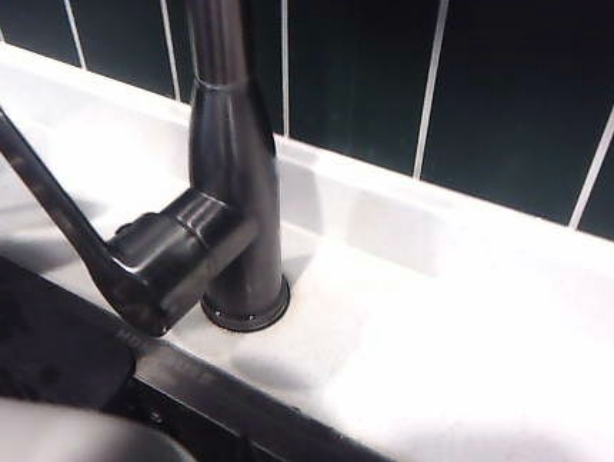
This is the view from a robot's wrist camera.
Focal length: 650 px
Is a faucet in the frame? Yes.
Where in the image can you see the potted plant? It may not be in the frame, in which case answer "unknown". unknown
